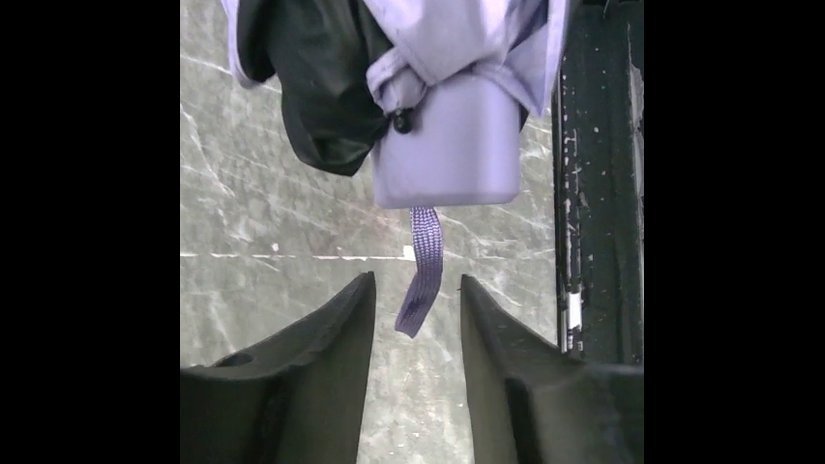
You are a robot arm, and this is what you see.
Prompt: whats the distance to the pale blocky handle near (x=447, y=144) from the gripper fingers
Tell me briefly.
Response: approx 8.2cm

